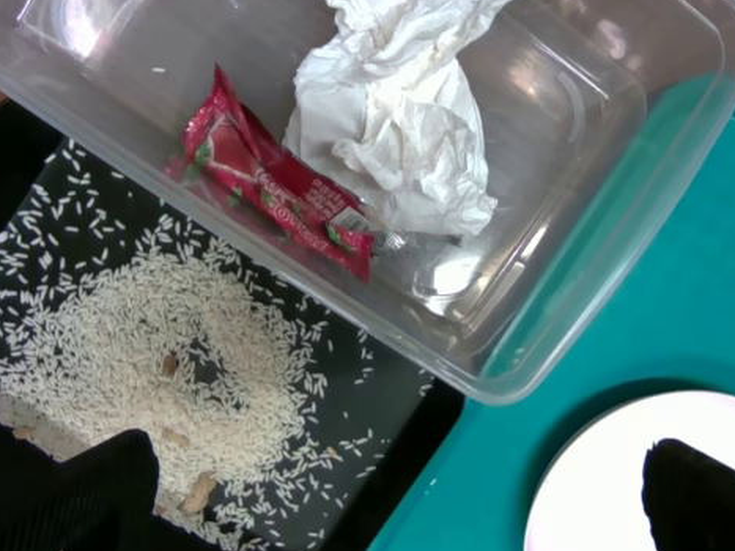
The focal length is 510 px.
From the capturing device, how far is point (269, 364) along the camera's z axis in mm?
298

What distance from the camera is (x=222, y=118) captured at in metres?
0.262

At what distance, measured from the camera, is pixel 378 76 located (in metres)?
0.235

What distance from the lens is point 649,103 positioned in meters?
0.270

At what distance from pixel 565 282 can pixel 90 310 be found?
0.858 feet

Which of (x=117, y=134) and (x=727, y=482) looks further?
(x=117, y=134)

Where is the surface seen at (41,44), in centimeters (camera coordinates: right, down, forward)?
(-16.8, -11.9, 27.5)

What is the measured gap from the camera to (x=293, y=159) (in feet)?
0.872

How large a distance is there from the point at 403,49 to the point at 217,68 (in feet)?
0.321

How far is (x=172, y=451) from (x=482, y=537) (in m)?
0.192

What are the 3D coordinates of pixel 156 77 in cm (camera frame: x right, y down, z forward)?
(-11.2, -10.6, 28.1)

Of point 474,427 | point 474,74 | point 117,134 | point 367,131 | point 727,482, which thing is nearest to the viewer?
point 727,482

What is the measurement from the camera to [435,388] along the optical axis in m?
0.298

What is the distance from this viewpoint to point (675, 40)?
21.2 cm

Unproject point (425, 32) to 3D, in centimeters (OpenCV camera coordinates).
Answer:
(2.6, -10.6, 22.2)

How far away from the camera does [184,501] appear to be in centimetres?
30.5

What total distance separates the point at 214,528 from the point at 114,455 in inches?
10.17

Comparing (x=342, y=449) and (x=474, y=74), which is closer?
(x=474, y=74)

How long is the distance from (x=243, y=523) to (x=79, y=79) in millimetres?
261

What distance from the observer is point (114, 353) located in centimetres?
29.8

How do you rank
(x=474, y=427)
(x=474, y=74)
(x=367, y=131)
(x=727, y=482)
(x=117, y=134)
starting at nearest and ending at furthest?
(x=727, y=482), (x=117, y=134), (x=367, y=131), (x=474, y=74), (x=474, y=427)

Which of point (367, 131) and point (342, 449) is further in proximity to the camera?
point (342, 449)

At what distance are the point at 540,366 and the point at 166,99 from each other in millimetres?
235
